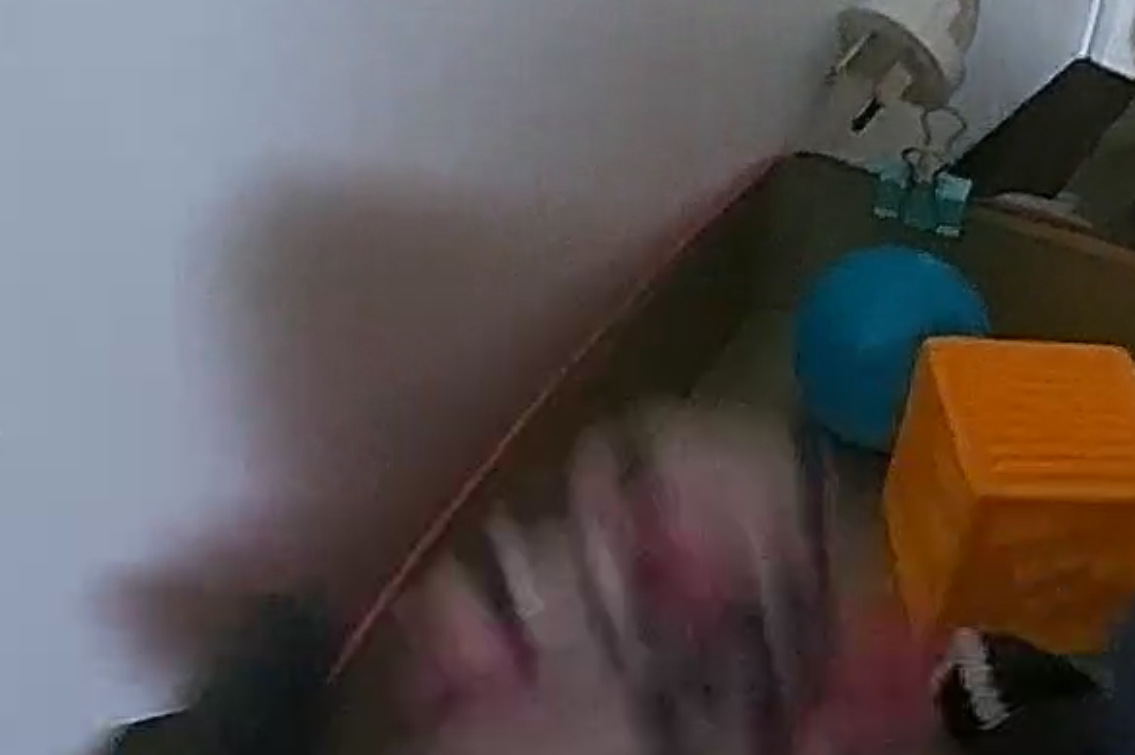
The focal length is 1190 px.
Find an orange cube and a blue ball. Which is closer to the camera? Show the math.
Orange cube: pixel (1039, 496), depth ≈ 23.4 cm
Blue ball: pixel (876, 304), depth ≈ 29.9 cm
Depths: 23.4 < 29.9
Closer: orange cube
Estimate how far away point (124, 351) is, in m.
0.17
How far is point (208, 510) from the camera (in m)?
0.20
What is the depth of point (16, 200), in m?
0.14
